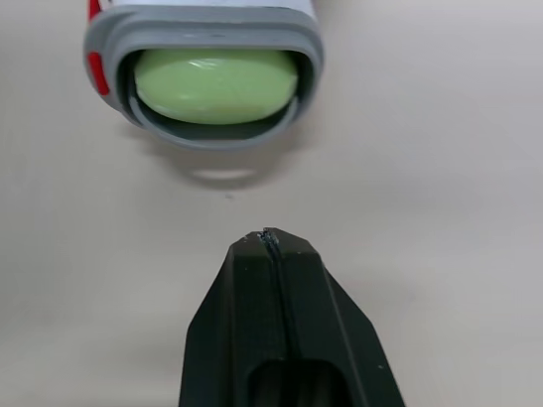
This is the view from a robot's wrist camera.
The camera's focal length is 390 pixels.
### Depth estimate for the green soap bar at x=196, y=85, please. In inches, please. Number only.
4.1

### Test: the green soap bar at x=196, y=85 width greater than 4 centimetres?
No

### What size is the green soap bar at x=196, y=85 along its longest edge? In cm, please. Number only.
4.4

